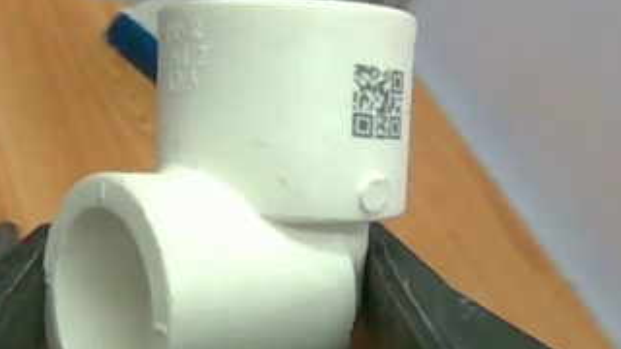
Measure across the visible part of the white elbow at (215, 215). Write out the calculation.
True size ≈ 4.4 cm
Endpoints: (61, 207), (368, 224)
Size in pixels = √((368 − 61)² + (224 − 207)²) = 307 px
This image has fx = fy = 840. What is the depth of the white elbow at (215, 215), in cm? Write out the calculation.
Depth = focal length × true size ÷ size in pixels = 840 × 4.4 ÷ 307 = 12.0 cm
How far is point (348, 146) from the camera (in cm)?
11.3
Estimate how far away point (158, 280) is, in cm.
10.7
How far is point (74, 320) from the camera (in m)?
0.12
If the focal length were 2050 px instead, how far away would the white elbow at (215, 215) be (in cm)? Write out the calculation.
Depth = focal length × true size ÷ size in pixels = 2050 × 4.4 ÷ 307 = 29.4 cm
